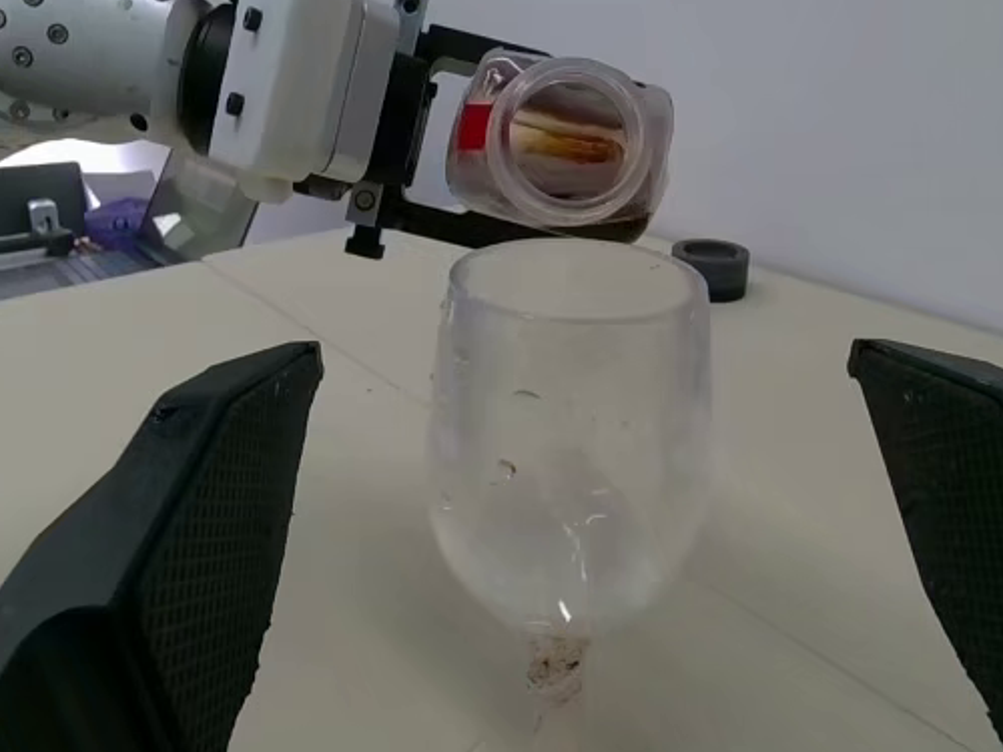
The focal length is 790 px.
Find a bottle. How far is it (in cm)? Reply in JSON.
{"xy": [560, 141], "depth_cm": 18.4}
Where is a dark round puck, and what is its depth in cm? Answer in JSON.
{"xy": [721, 261], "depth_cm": 58.3}
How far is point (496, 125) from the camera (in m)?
0.18
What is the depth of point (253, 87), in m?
0.18
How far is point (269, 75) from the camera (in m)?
0.17
